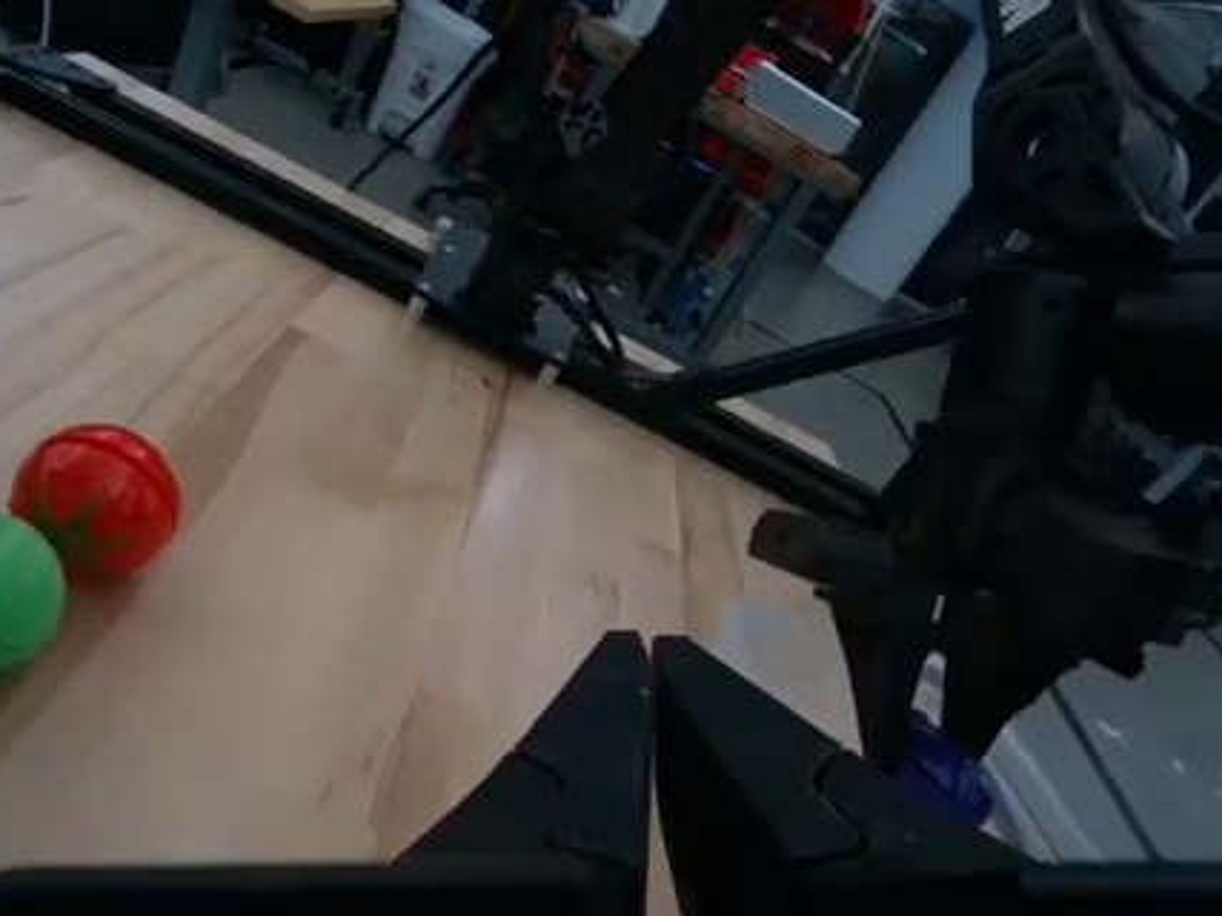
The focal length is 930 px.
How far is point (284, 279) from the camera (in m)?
0.62
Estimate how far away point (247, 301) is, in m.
0.57
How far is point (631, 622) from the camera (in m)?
0.50
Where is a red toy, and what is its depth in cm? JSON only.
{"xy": [93, 482], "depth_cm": 31.0}
